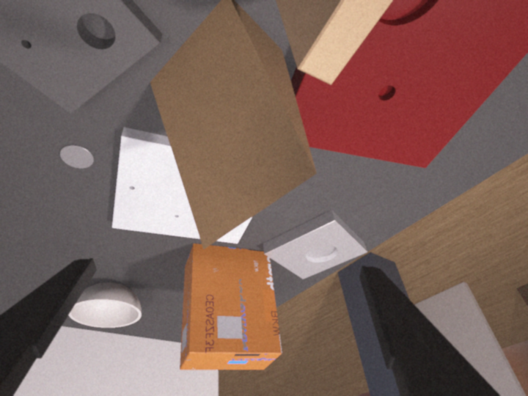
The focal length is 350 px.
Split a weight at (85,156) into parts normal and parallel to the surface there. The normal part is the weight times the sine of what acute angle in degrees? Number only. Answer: 90
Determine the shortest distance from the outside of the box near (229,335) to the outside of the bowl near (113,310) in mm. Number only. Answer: 67
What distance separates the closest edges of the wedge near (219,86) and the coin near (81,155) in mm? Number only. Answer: 81
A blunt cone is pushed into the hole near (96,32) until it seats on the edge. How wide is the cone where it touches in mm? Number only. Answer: 20
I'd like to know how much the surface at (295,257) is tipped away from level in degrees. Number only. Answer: 0
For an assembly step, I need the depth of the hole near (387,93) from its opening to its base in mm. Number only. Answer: 6
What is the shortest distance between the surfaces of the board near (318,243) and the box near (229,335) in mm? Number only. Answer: 4
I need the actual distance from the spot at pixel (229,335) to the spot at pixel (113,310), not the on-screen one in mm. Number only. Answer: 208
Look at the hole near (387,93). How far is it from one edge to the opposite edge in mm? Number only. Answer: 12
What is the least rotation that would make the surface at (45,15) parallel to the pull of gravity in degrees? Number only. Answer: 90
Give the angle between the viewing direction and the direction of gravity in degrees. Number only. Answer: 49
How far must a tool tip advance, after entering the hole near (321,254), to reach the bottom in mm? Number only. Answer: 6
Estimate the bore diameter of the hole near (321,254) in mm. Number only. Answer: 37
